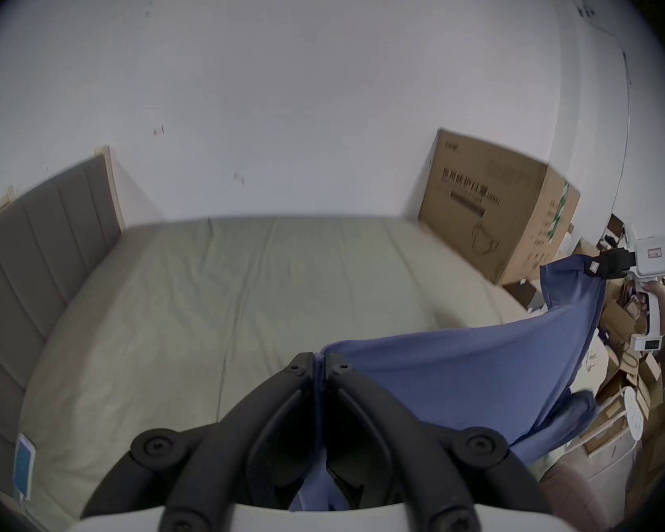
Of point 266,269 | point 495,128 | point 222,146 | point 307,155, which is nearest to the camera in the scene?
point 266,269

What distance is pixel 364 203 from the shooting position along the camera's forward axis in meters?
1.07

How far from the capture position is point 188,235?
0.74m

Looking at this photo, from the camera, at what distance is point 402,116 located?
85.5 centimetres

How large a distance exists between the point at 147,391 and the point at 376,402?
17.97 inches

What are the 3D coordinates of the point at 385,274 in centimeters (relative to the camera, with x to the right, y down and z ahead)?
(16.4, 2.7, 69.7)

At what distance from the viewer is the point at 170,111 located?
0.57 metres

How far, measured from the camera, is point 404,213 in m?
1.16

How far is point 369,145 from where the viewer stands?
906 mm

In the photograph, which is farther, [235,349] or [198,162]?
[198,162]

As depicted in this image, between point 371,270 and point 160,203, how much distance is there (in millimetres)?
903

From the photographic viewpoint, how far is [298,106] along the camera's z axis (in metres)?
0.73

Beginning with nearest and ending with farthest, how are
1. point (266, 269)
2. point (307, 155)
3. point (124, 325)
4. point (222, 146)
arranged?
point (124, 325) < point (266, 269) < point (222, 146) < point (307, 155)

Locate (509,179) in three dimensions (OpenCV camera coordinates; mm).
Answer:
(660, -313, 638)

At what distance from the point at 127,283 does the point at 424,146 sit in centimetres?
133.3

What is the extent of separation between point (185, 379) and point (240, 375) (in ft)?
0.36

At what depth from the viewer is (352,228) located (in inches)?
37.17

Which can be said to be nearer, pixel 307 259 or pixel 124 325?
pixel 124 325

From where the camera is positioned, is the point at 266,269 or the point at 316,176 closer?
the point at 266,269

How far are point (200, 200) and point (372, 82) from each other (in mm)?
881

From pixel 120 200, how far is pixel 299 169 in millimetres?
830

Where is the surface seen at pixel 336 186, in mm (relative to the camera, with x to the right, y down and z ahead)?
(19, -356, 977)

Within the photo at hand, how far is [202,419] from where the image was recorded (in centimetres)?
28.3
